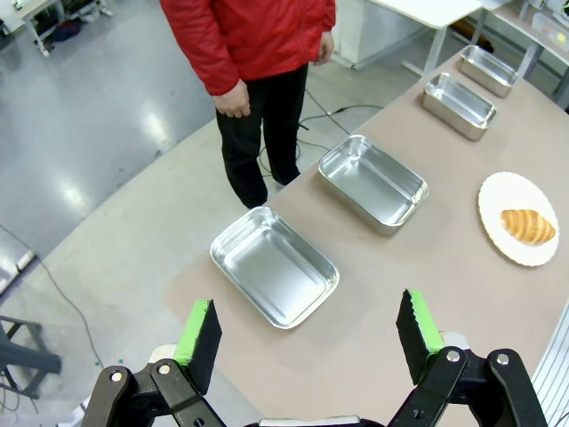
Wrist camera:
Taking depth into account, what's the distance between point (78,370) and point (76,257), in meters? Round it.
Around 0.62 m, point to point.
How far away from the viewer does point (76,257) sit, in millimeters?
Looks like 1506 mm.
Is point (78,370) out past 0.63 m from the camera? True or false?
True
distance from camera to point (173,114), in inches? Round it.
Depth: 78 in.
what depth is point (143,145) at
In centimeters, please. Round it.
Roughly 185 cm from the viewpoint.
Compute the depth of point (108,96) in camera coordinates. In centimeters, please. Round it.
The camera is 213 cm from point (108,96).
